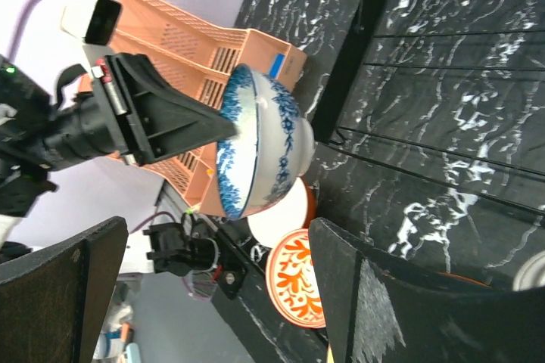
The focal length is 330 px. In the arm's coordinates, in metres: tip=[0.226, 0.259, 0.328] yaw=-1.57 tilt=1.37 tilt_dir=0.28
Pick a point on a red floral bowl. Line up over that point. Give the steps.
Red floral bowl: pixel (291, 281)
Where the gripper would land: (468, 266)
Offset right in the image ≈ -0.193 m
Offset up in the image ≈ -0.005 m
Image right, in the arm's axes = (cos(yaw), sin(yaw)) = (cos(-1.57), sin(-1.57)) = (0.001, -1.000)
Image up, in the arm's axes = (-sin(yaw), cos(yaw)) = (1.000, 0.001)
Move = offset right * image right + offset up * image up = -0.193 * (0.001, -1.000) + (-0.005) * (1.000, 0.001) = (-0.005, 0.193) m
Goal = tip + move = (0.226, 0.259) + (-0.005, 0.193) = (0.221, 0.452) m
Distance to move = sqrt((-0.005)^2 + 0.193^2) = 0.193 m
Already lined up (within 0.02 m)? 0.193 >= 0.02, so no
